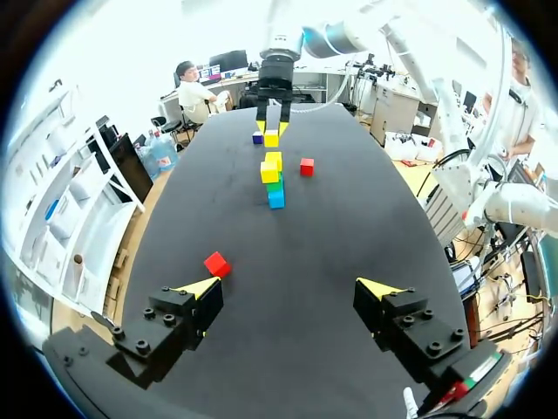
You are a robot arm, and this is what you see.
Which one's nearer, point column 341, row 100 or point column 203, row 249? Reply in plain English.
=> Out of point column 341, row 100 and point column 203, row 249, closest to the camera is point column 203, row 249.
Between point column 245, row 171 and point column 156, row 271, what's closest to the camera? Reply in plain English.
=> Of point column 245, row 171 and point column 156, row 271, the shallower in depth is point column 156, row 271.
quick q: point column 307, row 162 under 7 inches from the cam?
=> No.
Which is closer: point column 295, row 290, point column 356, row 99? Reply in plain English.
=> Comparing point column 295, row 290 with point column 356, row 99, the nearer to the camera is point column 295, row 290.
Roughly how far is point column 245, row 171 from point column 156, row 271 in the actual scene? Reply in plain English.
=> The vector from point column 245, row 171 to point column 156, row 271 has a length of 12.9 inches.
